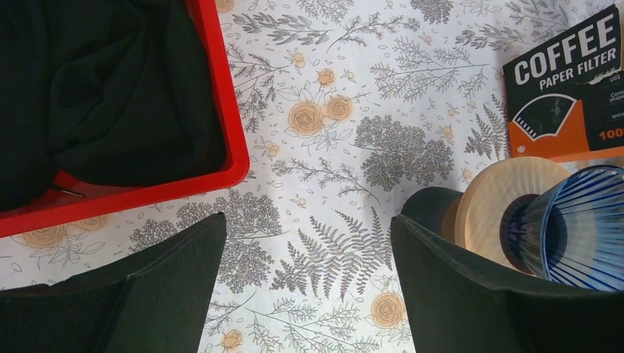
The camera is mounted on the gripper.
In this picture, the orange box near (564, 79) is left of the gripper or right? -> Right.
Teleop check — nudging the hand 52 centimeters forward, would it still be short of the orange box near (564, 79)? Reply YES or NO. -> NO.
